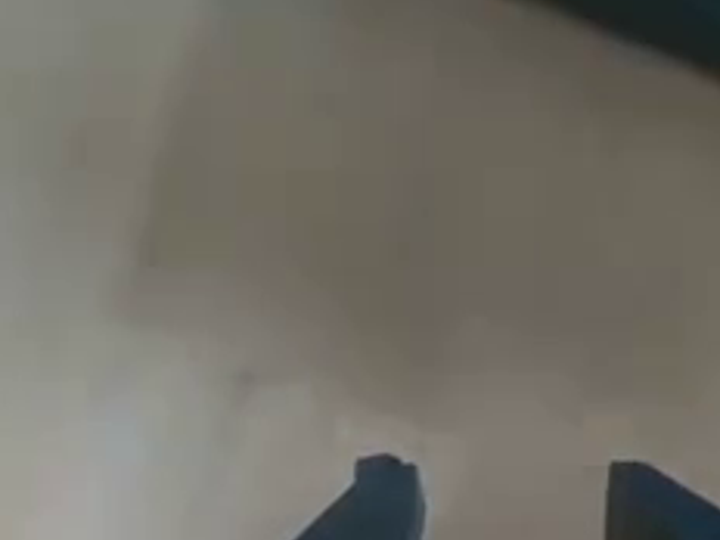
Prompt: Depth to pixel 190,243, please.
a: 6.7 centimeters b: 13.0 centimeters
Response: b

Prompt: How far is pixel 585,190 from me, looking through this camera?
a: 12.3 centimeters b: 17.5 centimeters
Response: a

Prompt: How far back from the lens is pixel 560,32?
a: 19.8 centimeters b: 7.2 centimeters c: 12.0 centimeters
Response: c

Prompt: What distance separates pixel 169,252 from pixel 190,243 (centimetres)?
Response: 0.3 centimeters

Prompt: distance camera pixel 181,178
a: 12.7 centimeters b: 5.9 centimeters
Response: a

